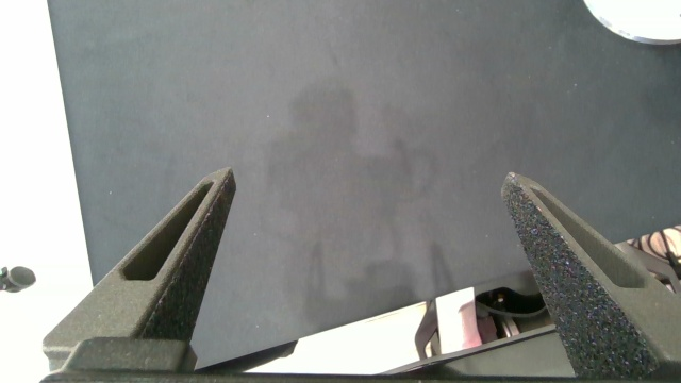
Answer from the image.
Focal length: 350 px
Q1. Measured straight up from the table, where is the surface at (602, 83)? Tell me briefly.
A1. Measured up from the table, the surface at (602, 83) is at 0.0 cm.

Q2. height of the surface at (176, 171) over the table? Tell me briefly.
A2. Relative to the table, the height of the surface at (176, 171) is 0.0 cm.

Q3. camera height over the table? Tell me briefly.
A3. The camera is 32.0 cm above the table.

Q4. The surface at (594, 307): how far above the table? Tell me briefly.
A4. Measured up from the table, the surface at (594, 307) is at 23.4 cm.

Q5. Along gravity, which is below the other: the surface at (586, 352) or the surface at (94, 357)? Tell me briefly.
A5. The one that's lower is the surface at (586, 352).

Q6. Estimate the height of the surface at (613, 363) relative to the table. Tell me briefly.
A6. Measured up from the table, the surface at (613, 363) is at 23.8 cm.

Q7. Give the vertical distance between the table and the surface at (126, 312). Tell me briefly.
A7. Relative to the table, the height of the surface at (126, 312) is 25.4 cm.

